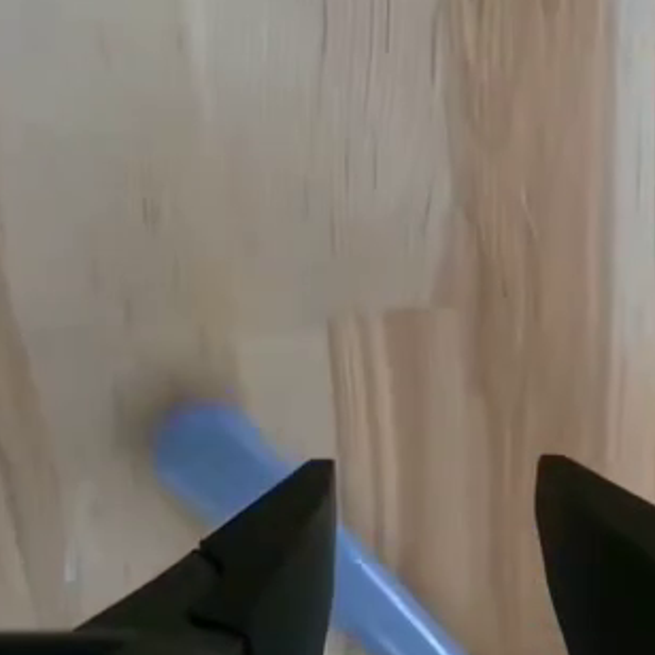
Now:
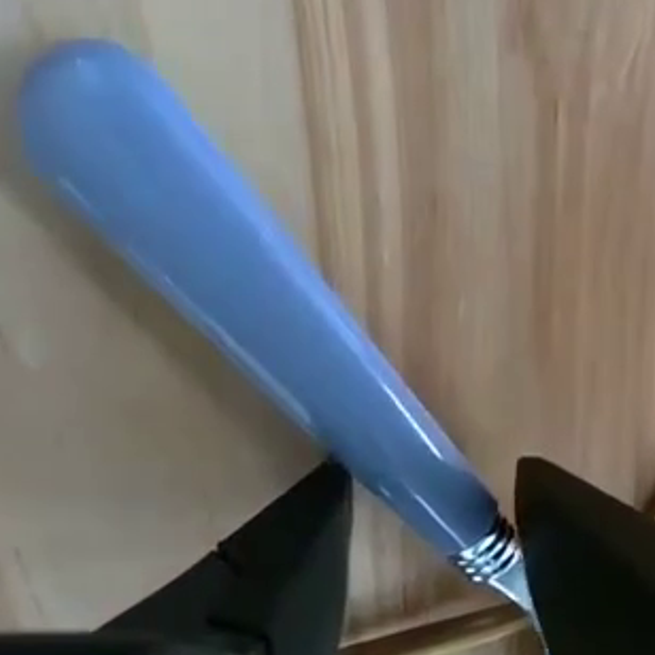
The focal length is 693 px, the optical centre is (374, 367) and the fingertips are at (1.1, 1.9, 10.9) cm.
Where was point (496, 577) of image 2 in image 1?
out of view
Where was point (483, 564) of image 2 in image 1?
out of view
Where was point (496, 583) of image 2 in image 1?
out of view
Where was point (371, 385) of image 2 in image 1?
[377, 588]
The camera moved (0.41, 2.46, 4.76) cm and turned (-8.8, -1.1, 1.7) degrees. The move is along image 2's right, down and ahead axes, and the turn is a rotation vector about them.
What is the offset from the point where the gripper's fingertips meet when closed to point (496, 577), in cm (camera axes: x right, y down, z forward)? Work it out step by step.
In image 1: out of view, so can't triangulate
Depth by eye ≈ 11.1 cm
Right of the camera = (x - centre x) × depth / focal length = (496 - 374) × 11.1 / 693 = 2.0 cm
Down from the camera = (y - centre y) × depth / focal length = (577 - 367) × 11.1 / 693 = 3.4 cm
Offset = (right, down, depth) - fingertips = (2.0, 3.4, 11.1) - (1.1, 1.9, 10.9) = (0.9, 1.5, 0.2) cm
Is that point where the fingertips would close? maybe
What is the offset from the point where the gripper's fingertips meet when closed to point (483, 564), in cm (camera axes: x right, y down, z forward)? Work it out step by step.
In image 1: out of view, so can't triangulate
Depth by eye ≈ 10.9 cm
Right of the camera = (x - centre x) × depth / focal length = (483 - 374) × 10.9 / 693 = 1.7 cm
Down from the camera = (y - centre y) × depth / focal length = (564 - 367) × 10.9 / 693 = 3.1 cm
Offset = (right, down, depth) - fingertips = (1.7, 3.1, 10.9) - (1.1, 1.9, 10.9) = (0.6, 1.2, 0.0) cm
Is that point where the fingertips would close? maybe
